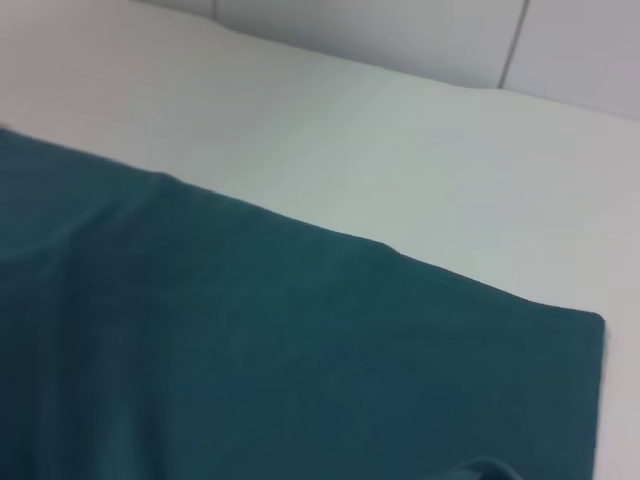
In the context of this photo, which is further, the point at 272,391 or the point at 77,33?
the point at 77,33

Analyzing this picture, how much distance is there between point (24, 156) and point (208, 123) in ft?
0.575

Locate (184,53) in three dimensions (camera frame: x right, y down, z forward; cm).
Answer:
(-17.6, -23.7, 76.2)

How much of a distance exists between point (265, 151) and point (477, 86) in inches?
14.06

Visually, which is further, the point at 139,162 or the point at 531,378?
the point at 139,162

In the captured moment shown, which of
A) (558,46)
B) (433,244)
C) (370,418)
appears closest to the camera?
(370,418)

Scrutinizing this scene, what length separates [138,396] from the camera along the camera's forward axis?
329mm

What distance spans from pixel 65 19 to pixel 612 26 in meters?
0.679

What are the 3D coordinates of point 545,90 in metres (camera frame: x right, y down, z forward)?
(0.281, -0.195, 0.778)

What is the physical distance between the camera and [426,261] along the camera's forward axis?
0.468 m

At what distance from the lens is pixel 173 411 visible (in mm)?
324

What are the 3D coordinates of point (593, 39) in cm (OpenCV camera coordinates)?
(31.6, -24.0, 72.0)

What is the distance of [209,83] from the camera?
2.283ft

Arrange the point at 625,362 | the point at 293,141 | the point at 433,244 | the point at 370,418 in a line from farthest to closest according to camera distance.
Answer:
1. the point at 293,141
2. the point at 433,244
3. the point at 625,362
4. the point at 370,418

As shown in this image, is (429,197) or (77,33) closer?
(429,197)

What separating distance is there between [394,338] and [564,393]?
107 millimetres

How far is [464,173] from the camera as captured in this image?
59.8 cm

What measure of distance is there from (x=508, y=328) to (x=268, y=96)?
404 mm

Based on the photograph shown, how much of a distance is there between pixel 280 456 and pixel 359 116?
44.7 centimetres

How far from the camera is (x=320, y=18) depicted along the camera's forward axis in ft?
2.678

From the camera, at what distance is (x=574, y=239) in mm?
524

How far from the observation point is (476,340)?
0.400 m

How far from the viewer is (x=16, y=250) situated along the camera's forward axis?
16.25 inches
